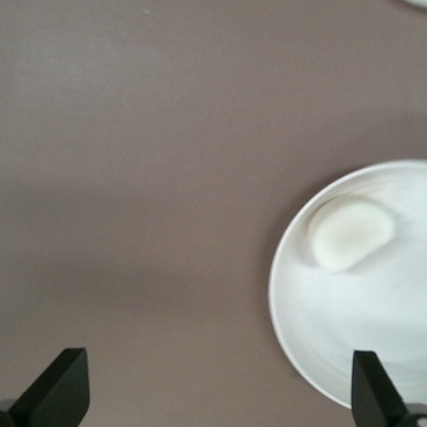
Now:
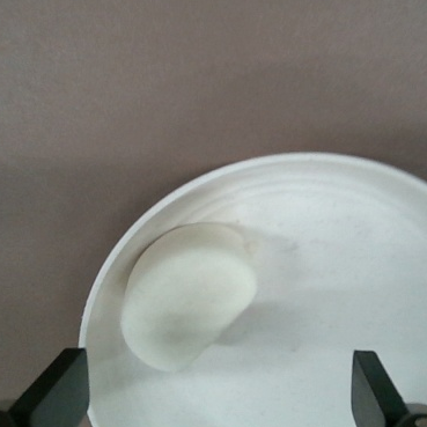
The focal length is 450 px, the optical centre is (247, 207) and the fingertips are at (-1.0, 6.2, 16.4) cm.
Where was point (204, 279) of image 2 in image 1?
[366, 220]
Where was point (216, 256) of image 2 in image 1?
[374, 209]
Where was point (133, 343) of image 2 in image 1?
[317, 247]
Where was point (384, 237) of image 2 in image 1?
out of view
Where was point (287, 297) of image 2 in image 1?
[402, 252]
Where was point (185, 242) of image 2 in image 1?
[355, 200]
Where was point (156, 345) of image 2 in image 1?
[330, 252]
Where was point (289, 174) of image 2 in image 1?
[419, 176]
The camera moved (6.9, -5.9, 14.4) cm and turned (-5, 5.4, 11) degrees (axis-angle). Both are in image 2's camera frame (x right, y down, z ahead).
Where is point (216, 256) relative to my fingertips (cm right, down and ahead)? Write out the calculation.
In image 1: (374, 209)
Lens distortion: small
With the camera's turn undone = (374, 209) rotated by (5, -5.4, -11) degrees = (324, 150)
Shift in x = 324 - 216 = 108 px
Pixels from centre = 324 - 247 = 77 px
Depth = (focal length * move right - pixels from centre * move ahead) / shift = (450 * 6.9 - 77 * 14.4) / 108 = (3105 - 1108.8) / 108 = 1996.2 / 108 = 18.5 cm
Right of the camera = (x - centre x) * depth / focal length = (216 - 247) * 18.5 / 450 = -1.3 cm
Down from the camera = (y - centre y) * depth / focal length = (256 - 207) * 18.5 / 450 = 2.0 cm
Offset = (right, down, depth) - fingertips = (-1.3, 2.0, 18.5) - (-1.0, 6.2, 16.4) = (-0.3, -4.2, 2.1) cm
Between the fingers? no
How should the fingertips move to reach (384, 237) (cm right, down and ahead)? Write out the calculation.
In image 1: out of view, so can't triangulate
Depth ~ 20.8 cm
Right of the camera = (x - centre x) * depth / focal length = (384 - 247) * 20.8 / 450 = 6.3 cm
Down from the camera = (y - centre y) * depth / focal length = (237 - 207) * 20.8 / 450 = 1.4 cm
Offset = (right, down, depth) - fingertips = (6.3, 1.4, 20.8) - (-1.0, 6.2, 16.4) = (7.3, -4.8, 4.4) cm
Between the fingers? no
